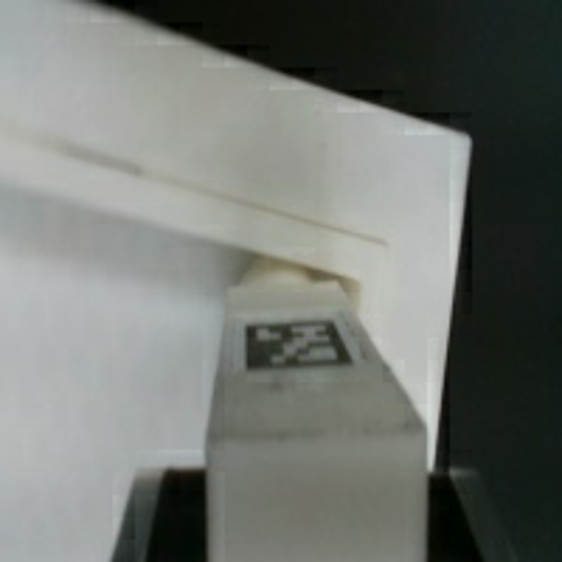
Q: whats closer to the camera the spot at pixel (122,442) or the spot at pixel (406,380)
Return JSON.
A: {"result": "spot at pixel (406,380)"}
Q: whats closer to the camera the spot at pixel (110,68) or the tray at (153,265)
Return JSON.
A: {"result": "spot at pixel (110,68)"}
Q: whats closer to the camera the spot at pixel (96,448) or the spot at pixel (372,290)
Return JSON.
A: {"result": "spot at pixel (372,290)"}
Q: What distance is the spot at pixel (12,451) from the camera at (cm)? Return JSON.
A: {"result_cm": 14.9}
Q: camera to the spot at pixel (465,240) distance pls
In cm, please. Return JSON.
A: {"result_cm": 15.8}
